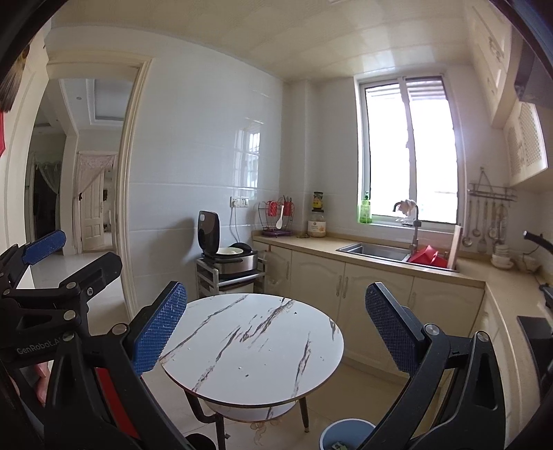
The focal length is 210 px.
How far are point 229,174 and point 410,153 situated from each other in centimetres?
149.7

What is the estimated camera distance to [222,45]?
1.347m

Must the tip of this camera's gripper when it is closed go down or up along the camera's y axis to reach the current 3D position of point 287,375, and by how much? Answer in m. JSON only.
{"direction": "down", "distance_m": 0.316}

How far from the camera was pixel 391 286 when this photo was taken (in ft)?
3.273

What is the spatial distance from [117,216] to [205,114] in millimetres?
969

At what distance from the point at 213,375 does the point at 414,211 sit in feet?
5.223

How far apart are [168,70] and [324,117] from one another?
4.908 feet

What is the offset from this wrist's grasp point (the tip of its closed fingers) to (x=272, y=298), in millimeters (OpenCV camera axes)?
(-5, 273, 691)

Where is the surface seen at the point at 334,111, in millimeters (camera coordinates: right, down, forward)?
(590, -1066, 1815)

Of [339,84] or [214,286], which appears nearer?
[214,286]

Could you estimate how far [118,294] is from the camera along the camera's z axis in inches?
69.54

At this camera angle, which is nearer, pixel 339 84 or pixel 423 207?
pixel 423 207

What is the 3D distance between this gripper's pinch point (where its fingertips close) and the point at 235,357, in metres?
0.453

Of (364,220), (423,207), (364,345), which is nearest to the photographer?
(364,345)

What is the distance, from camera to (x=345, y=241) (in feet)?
5.436

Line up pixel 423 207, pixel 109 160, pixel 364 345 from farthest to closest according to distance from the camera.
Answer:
pixel 109 160, pixel 423 207, pixel 364 345

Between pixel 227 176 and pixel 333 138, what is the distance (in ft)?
3.427

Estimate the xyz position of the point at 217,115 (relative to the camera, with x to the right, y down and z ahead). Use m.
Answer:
(-0.442, -0.830, 1.487)

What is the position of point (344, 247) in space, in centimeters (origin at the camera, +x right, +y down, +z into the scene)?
(49.2, 18.3, 142.5)

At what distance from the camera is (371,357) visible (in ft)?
3.419

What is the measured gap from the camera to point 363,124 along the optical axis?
5.619ft

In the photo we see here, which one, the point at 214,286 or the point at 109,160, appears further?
the point at 109,160

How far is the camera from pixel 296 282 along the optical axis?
1.467m

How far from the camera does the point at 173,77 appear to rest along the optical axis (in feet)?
3.895

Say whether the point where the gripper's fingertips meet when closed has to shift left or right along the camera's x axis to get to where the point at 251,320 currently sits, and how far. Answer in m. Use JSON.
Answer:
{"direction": "left", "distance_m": 0.072}

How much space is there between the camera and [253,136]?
1742 millimetres

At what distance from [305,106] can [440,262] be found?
1.763m
